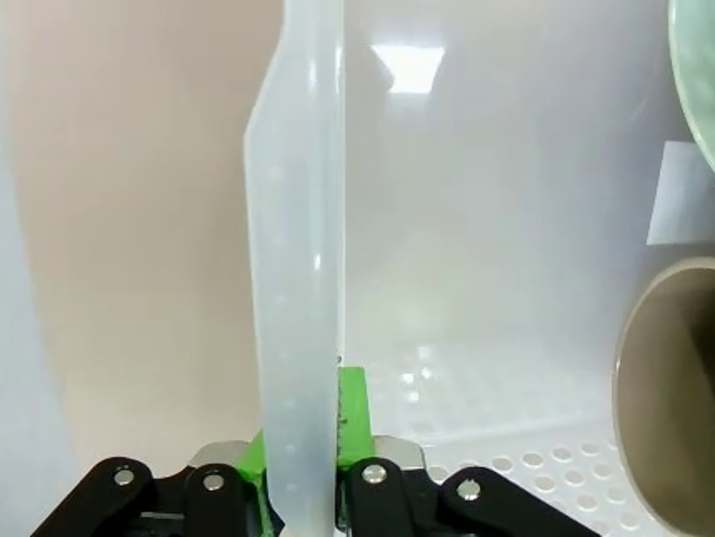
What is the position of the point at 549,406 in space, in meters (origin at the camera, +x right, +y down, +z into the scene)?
(0.078, 0.056, 0.233)

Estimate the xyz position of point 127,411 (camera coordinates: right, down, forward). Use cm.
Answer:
(-13.3, 8.4, 32.8)

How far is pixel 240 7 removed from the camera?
21.6 centimetres

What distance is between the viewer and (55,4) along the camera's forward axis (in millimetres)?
223

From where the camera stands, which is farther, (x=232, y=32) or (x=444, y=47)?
(x=232, y=32)

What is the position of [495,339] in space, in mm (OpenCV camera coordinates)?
(53, 27, 226)

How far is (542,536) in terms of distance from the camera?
0.308 ft

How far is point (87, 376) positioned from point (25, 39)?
0.190 metres

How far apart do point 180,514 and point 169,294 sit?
196 millimetres

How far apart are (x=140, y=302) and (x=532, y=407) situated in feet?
0.629

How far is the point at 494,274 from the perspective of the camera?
21.5 cm

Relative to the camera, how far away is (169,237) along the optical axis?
0.269m

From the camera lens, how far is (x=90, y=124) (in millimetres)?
249

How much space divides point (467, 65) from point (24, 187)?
22.2cm

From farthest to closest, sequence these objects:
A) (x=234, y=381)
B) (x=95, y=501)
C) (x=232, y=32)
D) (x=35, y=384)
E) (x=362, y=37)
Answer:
1. (x=35, y=384)
2. (x=234, y=381)
3. (x=232, y=32)
4. (x=362, y=37)
5. (x=95, y=501)

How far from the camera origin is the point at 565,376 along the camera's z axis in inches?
9.12

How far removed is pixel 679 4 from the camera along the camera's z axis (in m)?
0.146

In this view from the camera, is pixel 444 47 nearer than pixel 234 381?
Yes

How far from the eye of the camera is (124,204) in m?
0.265

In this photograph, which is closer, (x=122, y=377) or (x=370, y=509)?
(x=370, y=509)

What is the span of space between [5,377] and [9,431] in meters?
0.259

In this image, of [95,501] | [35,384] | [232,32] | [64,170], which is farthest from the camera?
[35,384]

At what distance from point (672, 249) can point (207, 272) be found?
203mm
